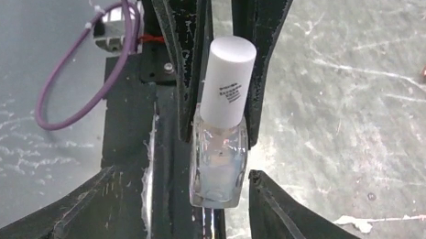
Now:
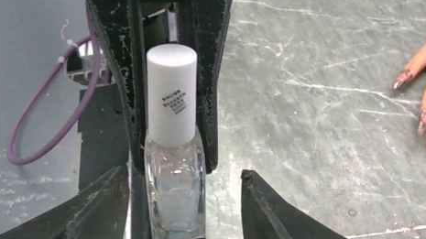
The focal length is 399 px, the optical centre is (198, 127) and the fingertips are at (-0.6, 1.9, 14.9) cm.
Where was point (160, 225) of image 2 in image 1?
[198, 191]
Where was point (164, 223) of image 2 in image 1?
[202, 190]
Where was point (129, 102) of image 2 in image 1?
[185, 81]
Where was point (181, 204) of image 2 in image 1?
[219, 177]
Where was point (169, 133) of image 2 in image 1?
[219, 116]
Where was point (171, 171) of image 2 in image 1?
[215, 149]
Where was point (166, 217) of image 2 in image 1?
[204, 185]
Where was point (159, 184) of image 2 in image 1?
[202, 158]
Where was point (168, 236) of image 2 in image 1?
[201, 203]
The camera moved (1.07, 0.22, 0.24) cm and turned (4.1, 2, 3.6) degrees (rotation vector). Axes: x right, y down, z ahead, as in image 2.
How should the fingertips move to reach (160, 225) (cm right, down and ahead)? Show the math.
Match in image 1: (198, 191)
Lens distortion: small
Corrected for the turn = (198, 191) rotated by (-4.1, -2, -3.6) degrees = (189, 221)
Disparity in x = 189 - 160 = 29 px
Pixels from centre = 189 - 198 = -9 px
Depth = (focal length × move right - pixels from centre × move ahead) / disparity = (399 × 1.07 - (-9) × 0.24) / 29 = (426.93 - (-2.16)) / 29 = 429.09 / 29 = 14.8 cm
Right of the camera = (x - centre x) × depth / focal length = (160 - 198) × 14.8 / 399 = -1.4 cm
Down from the camera = (y - centre y) × depth / focal length = (225 - 127) × 14.8 / 399 = 3.6 cm
From the fingertips = (right, down, depth) - fingertips = (-1.4, 3.6, 14.8) - (-0.6, 1.9, 14.9) = (-0.8, 1.7, -0.1) cm
Between the fingers? maybe
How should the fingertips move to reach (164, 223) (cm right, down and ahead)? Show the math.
Match in image 1: (202, 190)
Lens distortion: small
Corrected for the turn = (202, 190) rotated by (-4.1, -2, -3.6) degrees = (193, 220)
Disparity in x = 193 - 164 = 29 px
Pixels from centre = 193 - 198 = -5 px
Depth = (focal length × move right - pixels from centre × move ahead) / disparity = (399 × 1.07 - (-5) × 0.24) / 29 = (426.93 - (-1.2)) / 29 = 428.13 / 29 = 14.8 cm
Right of the camera = (x - centre x) × depth / focal length = (164 - 198) × 14.8 / 399 = -1.3 cm
Down from the camera = (y - centre y) × depth / focal length = (223 - 127) × 14.8 / 399 = 3.6 cm
From the fingertips = (right, down, depth) - fingertips = (-1.3, 3.6, 14.8) - (-0.6, 1.9, 14.9) = (-0.7, 1.7, -0.1) cm
Between the fingers? maybe
